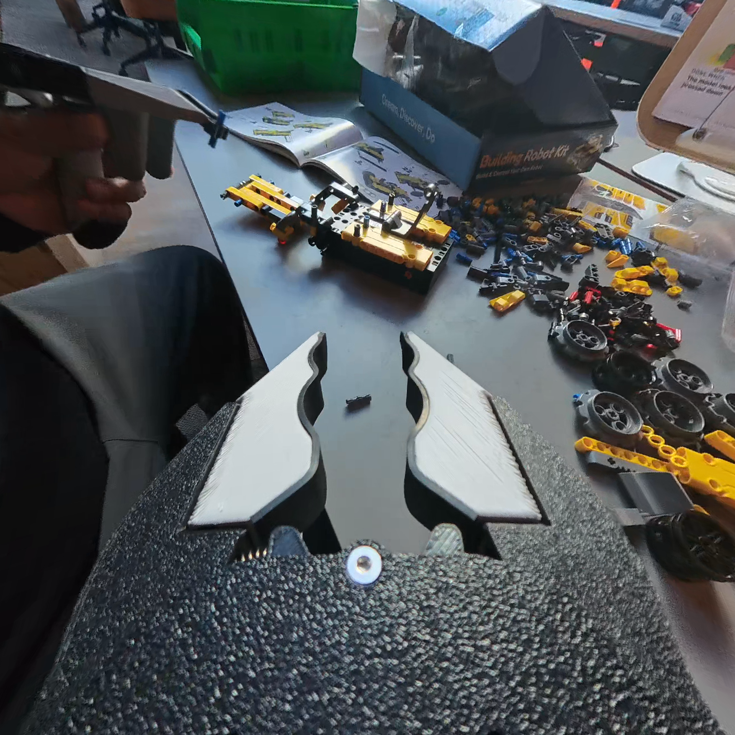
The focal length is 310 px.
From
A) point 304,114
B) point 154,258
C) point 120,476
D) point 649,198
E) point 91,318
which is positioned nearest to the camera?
point 120,476

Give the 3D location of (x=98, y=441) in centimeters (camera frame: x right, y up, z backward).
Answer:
(-20.0, -5.5, -22.9)

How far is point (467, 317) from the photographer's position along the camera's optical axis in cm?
25.5

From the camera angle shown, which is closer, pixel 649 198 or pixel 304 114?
pixel 649 198

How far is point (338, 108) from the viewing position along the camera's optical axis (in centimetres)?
51.3

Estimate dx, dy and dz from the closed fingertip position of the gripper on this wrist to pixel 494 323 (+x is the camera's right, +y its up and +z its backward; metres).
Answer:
(0.105, 0.022, -0.101)

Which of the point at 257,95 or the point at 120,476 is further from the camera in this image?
the point at 257,95

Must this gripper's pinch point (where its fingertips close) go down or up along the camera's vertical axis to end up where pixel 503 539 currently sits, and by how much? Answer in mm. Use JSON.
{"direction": "down", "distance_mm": 47}

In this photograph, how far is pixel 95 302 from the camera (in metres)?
0.325

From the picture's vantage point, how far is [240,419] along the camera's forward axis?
0.087 m

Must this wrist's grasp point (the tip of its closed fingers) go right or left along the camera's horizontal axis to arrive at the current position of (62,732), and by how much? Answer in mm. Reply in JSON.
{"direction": "left", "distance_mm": 38}

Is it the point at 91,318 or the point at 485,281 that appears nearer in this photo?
the point at 485,281

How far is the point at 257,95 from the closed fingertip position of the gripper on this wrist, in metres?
0.597

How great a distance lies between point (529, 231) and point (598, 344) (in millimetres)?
158

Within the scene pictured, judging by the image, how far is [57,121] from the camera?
0.198 meters

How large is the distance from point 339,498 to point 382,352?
0.104 metres

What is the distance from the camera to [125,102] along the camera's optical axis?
0.641ft

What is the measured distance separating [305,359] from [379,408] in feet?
0.309

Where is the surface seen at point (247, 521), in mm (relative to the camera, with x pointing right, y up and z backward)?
(-24, -31, -62)

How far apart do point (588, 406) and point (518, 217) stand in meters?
0.248

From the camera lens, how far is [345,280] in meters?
0.267

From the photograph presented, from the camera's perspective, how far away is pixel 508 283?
0.275 meters

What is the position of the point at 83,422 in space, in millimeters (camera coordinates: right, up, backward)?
(-201, -39, -218)

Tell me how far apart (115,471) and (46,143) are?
0.753 ft

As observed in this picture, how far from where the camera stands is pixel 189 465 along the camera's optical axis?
0.073m

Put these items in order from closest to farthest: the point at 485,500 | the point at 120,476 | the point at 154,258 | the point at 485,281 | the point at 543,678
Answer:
1. the point at 543,678
2. the point at 485,500
3. the point at 120,476
4. the point at 485,281
5. the point at 154,258

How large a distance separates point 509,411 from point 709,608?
174 mm
